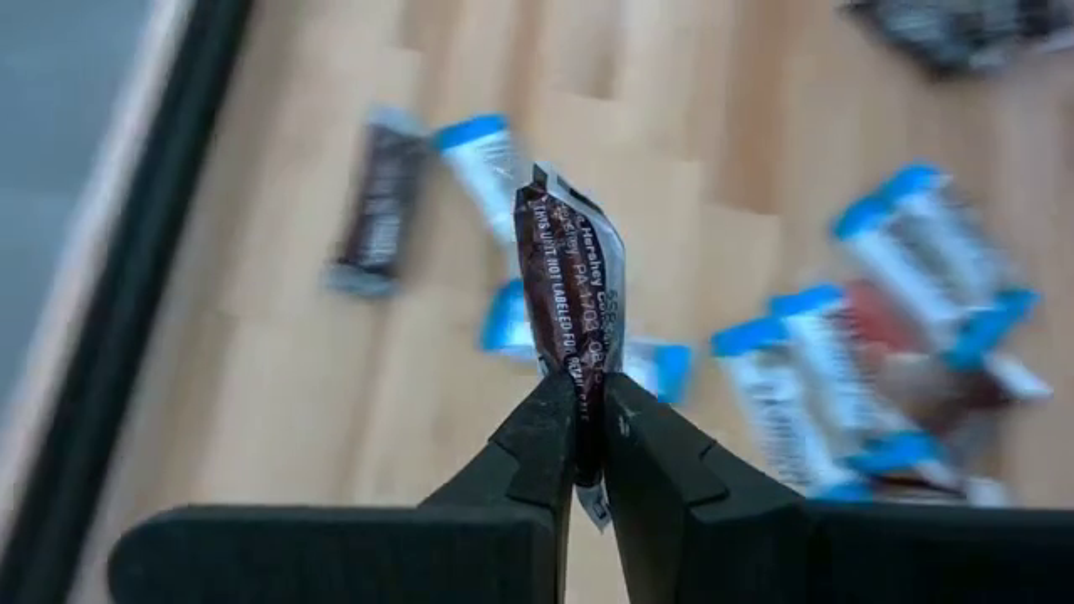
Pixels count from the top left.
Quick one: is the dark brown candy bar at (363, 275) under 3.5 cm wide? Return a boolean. True
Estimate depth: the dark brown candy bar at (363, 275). Roughly 23.5 cm.
